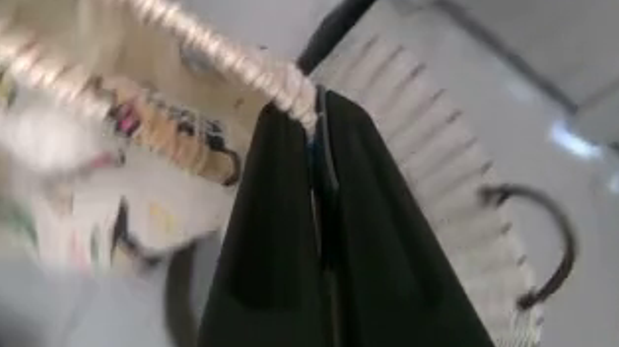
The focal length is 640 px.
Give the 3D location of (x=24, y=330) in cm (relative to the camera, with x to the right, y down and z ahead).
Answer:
(-42.2, 23.2, 93.1)

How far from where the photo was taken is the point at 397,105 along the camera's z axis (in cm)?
86.0

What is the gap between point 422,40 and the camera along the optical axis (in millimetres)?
1443

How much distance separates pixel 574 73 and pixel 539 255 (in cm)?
41.8

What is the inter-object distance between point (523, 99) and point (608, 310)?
0.486 metres

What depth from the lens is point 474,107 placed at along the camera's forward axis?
145.0cm

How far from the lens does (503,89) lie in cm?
149.9

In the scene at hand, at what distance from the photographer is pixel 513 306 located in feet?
2.566

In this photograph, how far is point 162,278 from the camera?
1036 mm

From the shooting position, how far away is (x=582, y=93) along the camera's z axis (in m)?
1.509

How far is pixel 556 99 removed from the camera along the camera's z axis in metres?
1.542

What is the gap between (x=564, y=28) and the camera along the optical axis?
1.399 meters

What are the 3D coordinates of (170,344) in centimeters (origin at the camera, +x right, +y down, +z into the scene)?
(-22.0, 26.6, 101.1)

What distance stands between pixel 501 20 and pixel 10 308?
115.1 cm

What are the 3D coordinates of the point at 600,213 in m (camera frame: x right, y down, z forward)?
(0.649, 0.087, 1.505)
